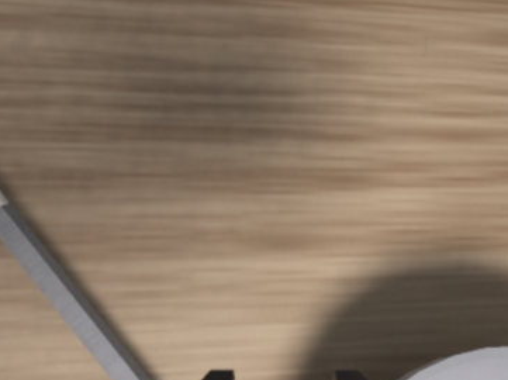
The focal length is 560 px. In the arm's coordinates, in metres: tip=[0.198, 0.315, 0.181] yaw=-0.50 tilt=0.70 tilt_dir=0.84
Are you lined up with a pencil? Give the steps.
Pencil: at (69, 303)
Going straight down, the gripper lands at: (213, 340)
Gap right in the picture ~ -0.051 m
Gap up in the picture ~ 0.013 m
Picture right, in the arm's axes = (cos(yaw), sin(yaw)) = (cos(-0.50), sin(-0.50)) = (0.878, -0.479)
Picture up, in the arm's axes = (-sin(yaw), cos(yaw)) = (0.479, 0.878)
Move = gap right * picture right + gap up * picture up = -0.051 * (0.878, -0.479) + 0.013 * (0.479, 0.878) = (-0.039, 0.036) m
New position = tip + move = (0.198, 0.315) + (-0.039, 0.036) = (0.159, 0.351) m
Distance to move = sqrt((-0.039)**2 + 0.036**2) = 0.053 m
Lined up (within 0.02 m)? 0.053 >= 0.02, so no
